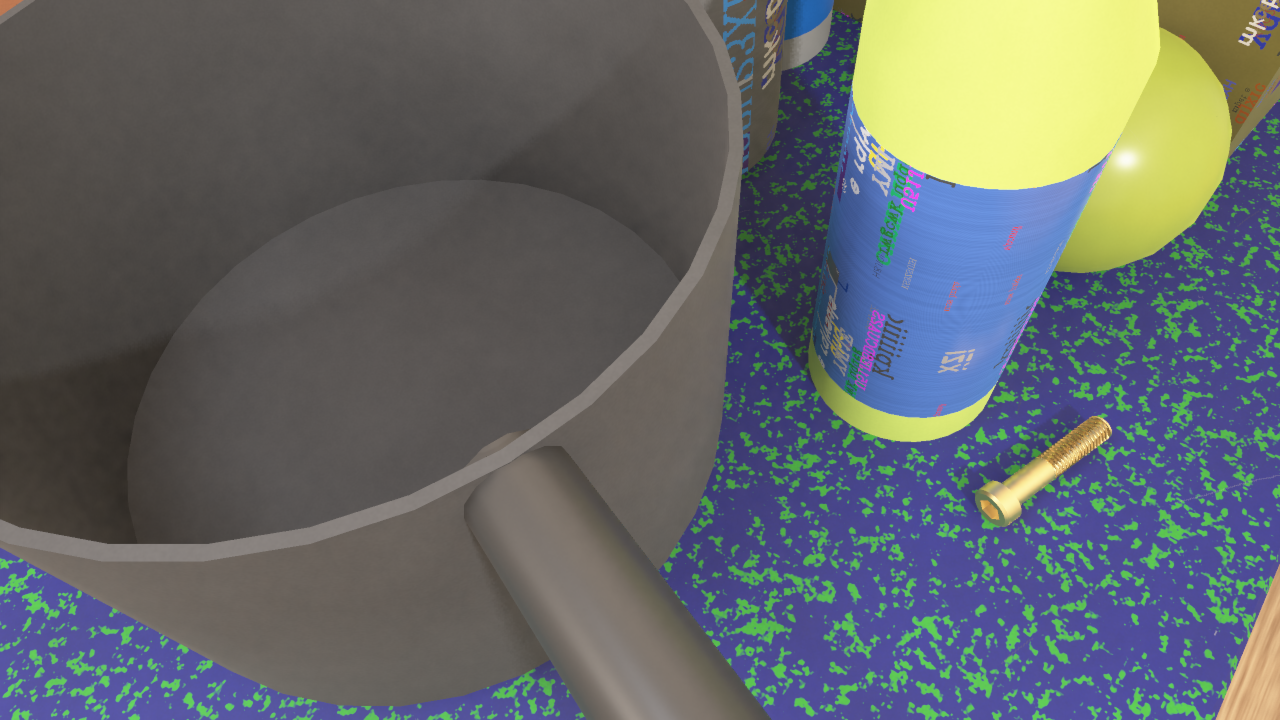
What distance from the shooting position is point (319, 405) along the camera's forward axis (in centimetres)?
29.7

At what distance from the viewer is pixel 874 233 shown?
0.218 m

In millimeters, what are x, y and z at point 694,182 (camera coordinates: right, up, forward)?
(16, 51, 263)

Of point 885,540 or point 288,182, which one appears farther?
point 288,182

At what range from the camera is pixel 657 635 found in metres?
0.132

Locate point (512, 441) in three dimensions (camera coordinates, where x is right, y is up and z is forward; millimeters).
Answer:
(-22, -14, 160)

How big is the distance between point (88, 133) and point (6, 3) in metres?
0.102

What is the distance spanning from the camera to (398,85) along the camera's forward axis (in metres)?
0.312

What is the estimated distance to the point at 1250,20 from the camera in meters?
0.280

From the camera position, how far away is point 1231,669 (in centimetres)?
24.1

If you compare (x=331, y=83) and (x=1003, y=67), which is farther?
(x=331, y=83)

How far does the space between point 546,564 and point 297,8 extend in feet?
0.714

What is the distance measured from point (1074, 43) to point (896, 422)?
13.1 cm

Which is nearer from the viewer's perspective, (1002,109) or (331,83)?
(1002,109)

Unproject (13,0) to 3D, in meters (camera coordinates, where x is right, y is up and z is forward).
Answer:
(-0.219, 0.126, 0.322)

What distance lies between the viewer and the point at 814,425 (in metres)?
0.287

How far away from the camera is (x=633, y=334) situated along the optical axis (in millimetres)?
305

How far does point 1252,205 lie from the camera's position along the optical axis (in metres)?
0.324

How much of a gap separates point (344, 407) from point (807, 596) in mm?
156

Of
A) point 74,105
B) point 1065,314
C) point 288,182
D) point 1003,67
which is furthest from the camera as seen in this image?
point 288,182

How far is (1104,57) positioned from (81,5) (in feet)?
0.828

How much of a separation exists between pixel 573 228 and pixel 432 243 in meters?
0.051

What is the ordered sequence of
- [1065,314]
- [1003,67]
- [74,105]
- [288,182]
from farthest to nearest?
1. [288,182]
2. [1065,314]
3. [74,105]
4. [1003,67]
